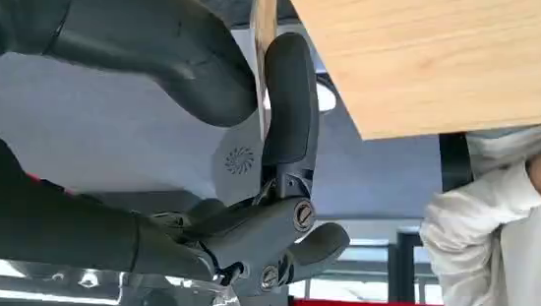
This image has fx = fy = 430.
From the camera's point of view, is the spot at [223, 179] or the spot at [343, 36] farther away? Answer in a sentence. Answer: Of the spot at [343, 36] and the spot at [223, 179], the more distant from the viewpoint is the spot at [223, 179].
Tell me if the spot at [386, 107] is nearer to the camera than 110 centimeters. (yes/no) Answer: yes
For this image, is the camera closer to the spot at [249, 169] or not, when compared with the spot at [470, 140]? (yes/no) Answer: no
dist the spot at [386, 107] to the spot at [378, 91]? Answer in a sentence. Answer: The segment joining the spot at [386, 107] and the spot at [378, 91] has a length of 3.5 centimeters.
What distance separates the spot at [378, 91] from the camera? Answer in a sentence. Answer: From the lens, the spot at [378, 91] is about 44.8 centimeters away.
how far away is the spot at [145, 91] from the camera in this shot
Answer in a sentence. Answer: Relative to the camera, the spot at [145, 91] sits at a depth of 190.8 centimeters.
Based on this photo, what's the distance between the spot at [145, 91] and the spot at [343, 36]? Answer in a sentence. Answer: As the crow flies, the spot at [145, 91] to the spot at [343, 36] is 166.7 centimeters.
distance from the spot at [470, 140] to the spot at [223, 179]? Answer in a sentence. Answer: Measured in 3D, the distance from the spot at [470, 140] to the spot at [223, 179] is 72.1 centimeters.
